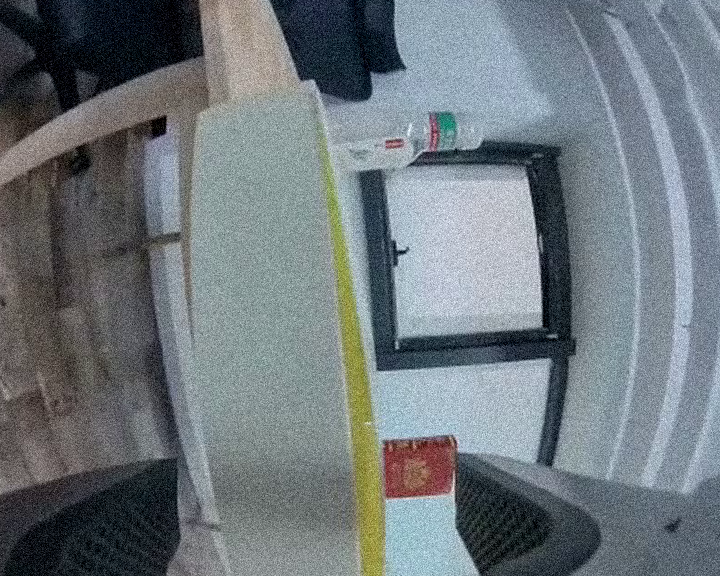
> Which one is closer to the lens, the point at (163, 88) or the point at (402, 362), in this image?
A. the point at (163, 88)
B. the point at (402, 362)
A
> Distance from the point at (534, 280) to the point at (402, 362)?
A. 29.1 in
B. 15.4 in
A
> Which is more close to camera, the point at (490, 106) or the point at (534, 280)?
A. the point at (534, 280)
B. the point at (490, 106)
B
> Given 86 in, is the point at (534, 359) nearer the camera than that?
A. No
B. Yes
B
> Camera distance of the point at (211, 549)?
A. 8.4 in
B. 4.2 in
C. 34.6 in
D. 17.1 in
C
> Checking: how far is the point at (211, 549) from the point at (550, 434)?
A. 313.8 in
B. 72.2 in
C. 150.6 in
B
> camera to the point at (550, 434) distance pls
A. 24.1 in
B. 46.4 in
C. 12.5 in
B
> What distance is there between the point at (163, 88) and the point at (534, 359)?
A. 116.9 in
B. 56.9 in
B
